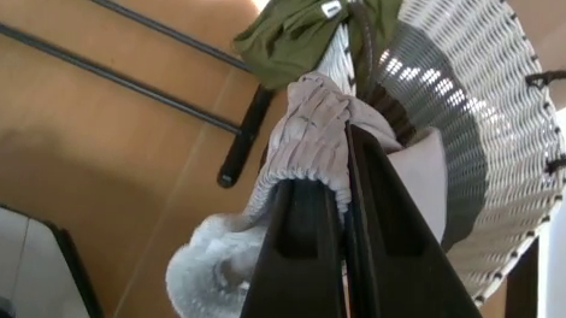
(1) In this picture, how far from the camera is the point at (25, 183)?
Solution: 68.9 centimeters
(2) Could you estimate how far the point at (513, 316) is from the camera?
Solution: 82.6 centimeters
(3) Estimate how far from the lens the point at (537, 96) is.
Solution: 47.5 centimeters
(4) Guess how far the point at (147, 92) is from the lens.
Solution: 77.8 centimeters
